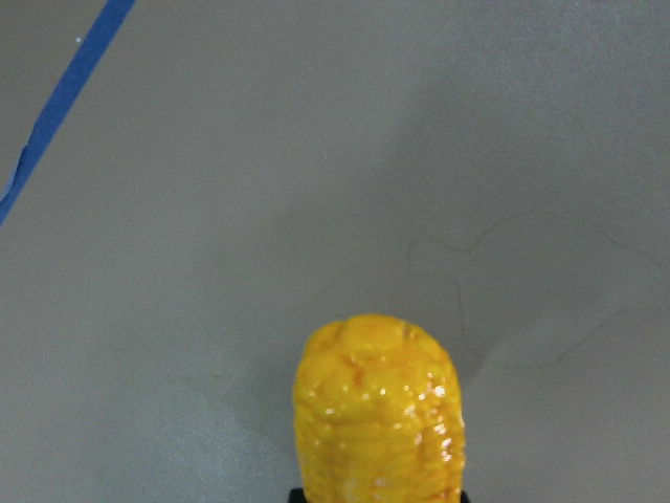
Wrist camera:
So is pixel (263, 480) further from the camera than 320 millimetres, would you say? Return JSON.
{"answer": false}

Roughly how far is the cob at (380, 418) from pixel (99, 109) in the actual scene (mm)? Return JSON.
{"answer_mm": 169}

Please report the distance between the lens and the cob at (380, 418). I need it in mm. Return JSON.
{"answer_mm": 126}

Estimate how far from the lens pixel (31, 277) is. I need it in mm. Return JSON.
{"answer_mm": 218}

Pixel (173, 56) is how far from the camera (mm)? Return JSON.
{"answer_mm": 196}

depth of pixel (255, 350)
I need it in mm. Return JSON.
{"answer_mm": 213}

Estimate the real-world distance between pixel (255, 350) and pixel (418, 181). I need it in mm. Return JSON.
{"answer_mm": 101}

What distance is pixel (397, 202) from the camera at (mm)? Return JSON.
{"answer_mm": 196}

